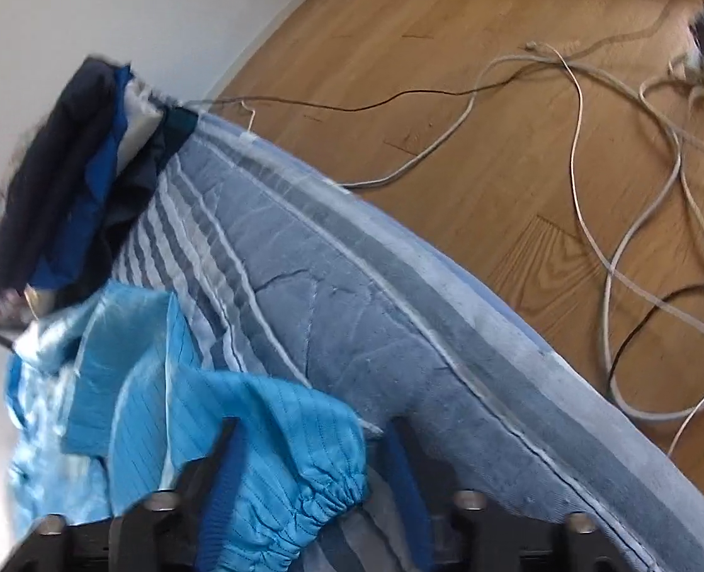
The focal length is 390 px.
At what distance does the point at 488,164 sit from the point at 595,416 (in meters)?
0.524

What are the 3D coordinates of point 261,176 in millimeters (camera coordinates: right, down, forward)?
(-59, -73, 245)

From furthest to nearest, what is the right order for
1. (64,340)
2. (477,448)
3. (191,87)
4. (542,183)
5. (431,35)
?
(191,87)
(431,35)
(542,183)
(64,340)
(477,448)

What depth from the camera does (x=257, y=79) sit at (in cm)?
132.7

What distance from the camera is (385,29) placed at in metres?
0.902

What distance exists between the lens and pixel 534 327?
0.413m

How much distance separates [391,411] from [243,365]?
78 millimetres

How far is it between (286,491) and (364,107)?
0.832m

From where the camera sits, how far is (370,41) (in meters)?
0.916

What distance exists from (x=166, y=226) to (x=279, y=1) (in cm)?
175.0

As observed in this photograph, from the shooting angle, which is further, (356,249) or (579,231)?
(579,231)

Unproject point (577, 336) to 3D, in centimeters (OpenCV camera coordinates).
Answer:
(25.1, 4.9, 37.5)

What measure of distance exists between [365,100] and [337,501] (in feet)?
2.791

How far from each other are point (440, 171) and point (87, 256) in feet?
1.682

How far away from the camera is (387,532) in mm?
101

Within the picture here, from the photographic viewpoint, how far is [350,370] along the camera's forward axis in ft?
0.438

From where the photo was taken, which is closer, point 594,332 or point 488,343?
point 488,343

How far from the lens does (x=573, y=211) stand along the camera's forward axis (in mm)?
429

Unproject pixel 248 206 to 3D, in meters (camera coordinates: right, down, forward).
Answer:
(-0.063, -0.050, 0.232)

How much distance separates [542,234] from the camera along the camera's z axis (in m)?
0.447

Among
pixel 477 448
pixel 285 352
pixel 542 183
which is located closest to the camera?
pixel 477 448

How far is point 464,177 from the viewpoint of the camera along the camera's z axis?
22.01 inches

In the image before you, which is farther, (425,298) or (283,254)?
(283,254)
